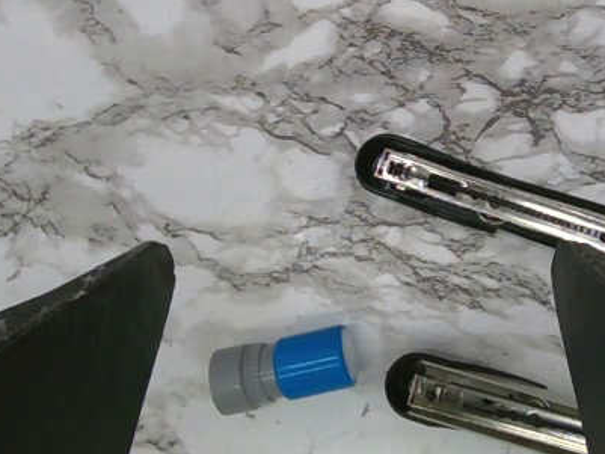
### How far should the jaws open to grab the grey cap located at (242, 370), in millimeters?
27 mm

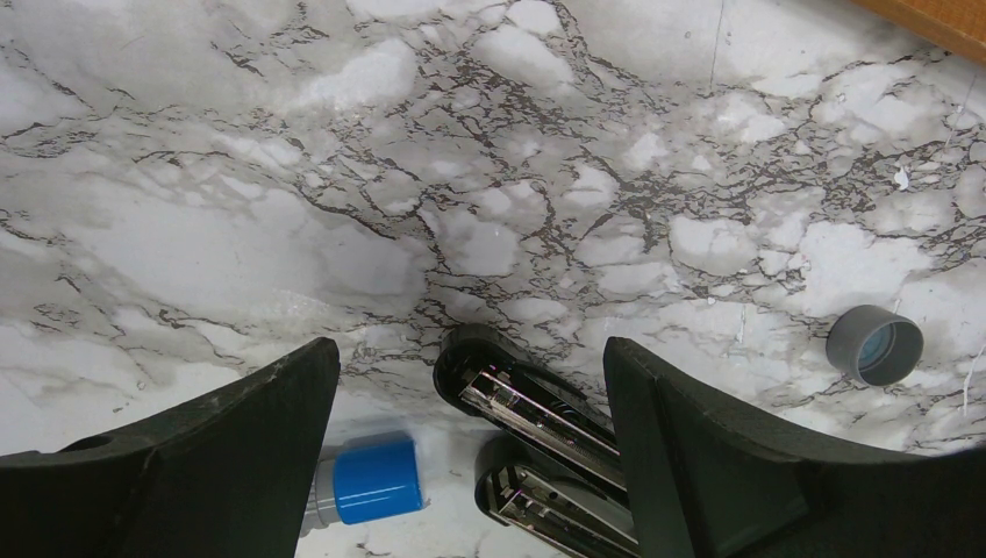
### How far should the jaws open to grab the small blue cap located at (374, 473), in millimeters?
31 mm

